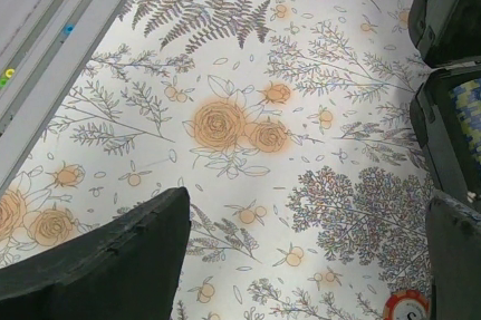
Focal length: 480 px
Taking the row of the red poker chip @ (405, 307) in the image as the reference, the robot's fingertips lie above it.
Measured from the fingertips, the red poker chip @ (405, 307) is 10 inches away.
